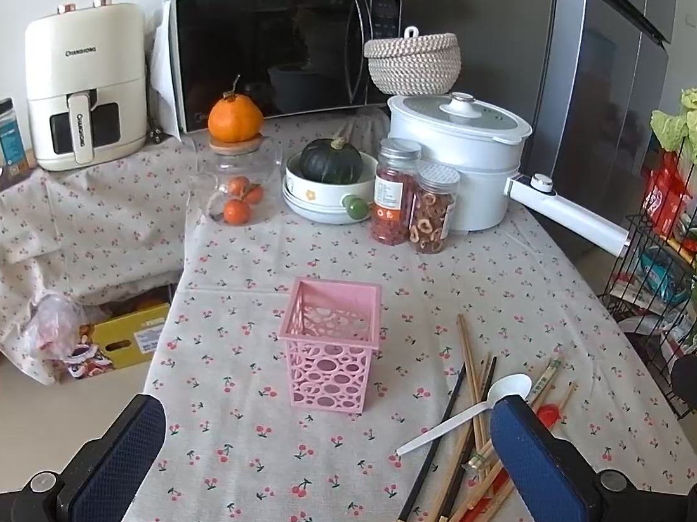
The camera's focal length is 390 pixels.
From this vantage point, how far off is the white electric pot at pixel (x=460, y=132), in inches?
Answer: approximately 19.1 inches
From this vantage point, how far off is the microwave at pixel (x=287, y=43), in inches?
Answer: approximately 23.5 inches
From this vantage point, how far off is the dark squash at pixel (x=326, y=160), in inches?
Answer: approximately 22.6 inches
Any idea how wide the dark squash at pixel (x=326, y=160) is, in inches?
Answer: approximately 4.0 inches
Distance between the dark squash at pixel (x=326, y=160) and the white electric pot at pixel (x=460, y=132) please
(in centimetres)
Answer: approximately 20.6 centimetres
